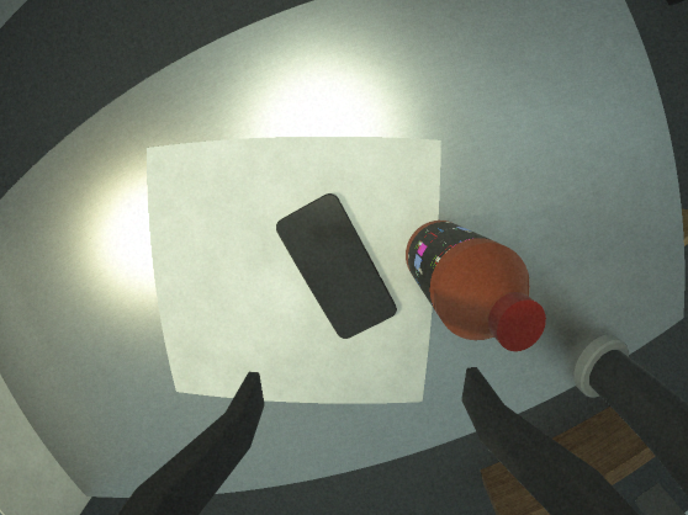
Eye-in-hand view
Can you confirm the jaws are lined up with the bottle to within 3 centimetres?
no

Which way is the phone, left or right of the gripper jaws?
left

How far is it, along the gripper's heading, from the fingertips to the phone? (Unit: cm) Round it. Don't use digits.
twenty centimetres

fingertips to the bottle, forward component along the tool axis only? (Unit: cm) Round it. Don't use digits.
six centimetres

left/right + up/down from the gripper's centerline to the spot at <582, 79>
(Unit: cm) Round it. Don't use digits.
right by twenty-six centimetres, up by twenty-two centimetres

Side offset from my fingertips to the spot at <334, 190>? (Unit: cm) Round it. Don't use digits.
left by two centimetres

